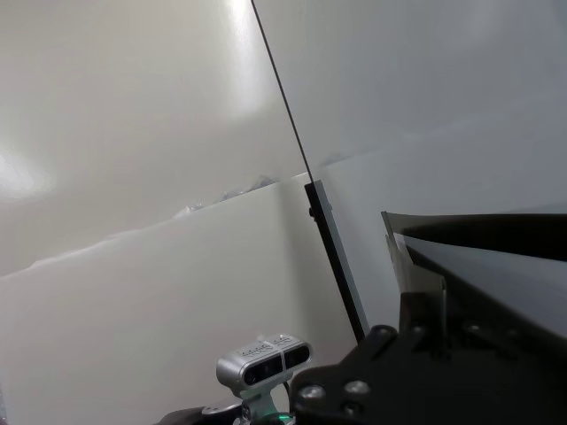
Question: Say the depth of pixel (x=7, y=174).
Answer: 4.4 feet

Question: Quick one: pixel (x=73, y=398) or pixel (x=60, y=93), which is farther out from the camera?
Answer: Pixel (x=60, y=93)

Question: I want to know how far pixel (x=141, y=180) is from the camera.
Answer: 4.2 feet

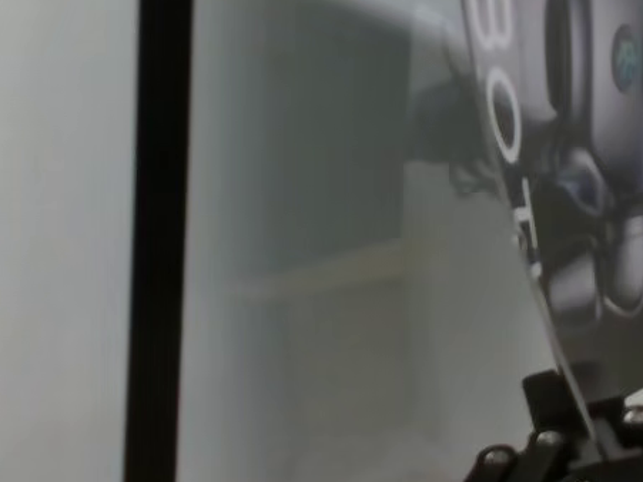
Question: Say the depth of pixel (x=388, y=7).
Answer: 0.9 feet

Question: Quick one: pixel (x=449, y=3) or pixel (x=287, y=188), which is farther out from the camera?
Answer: Pixel (x=449, y=3)

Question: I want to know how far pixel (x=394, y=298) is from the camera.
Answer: 0.9 feet

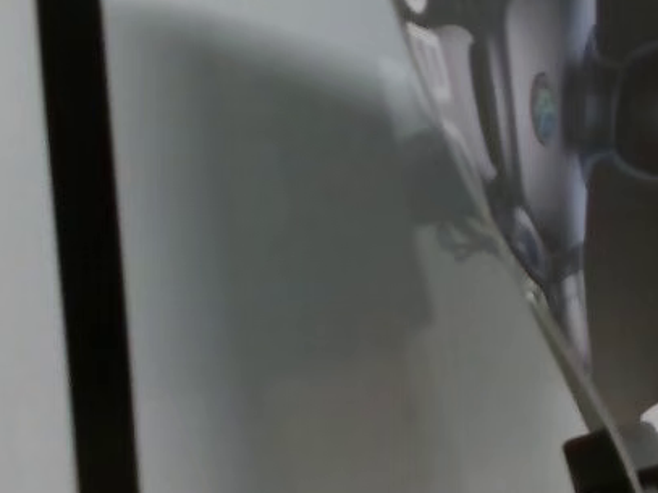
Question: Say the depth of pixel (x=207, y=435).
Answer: 0.9 feet

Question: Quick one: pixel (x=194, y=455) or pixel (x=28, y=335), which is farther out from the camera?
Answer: Pixel (x=194, y=455)

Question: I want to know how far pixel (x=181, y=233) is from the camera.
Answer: 0.9 feet

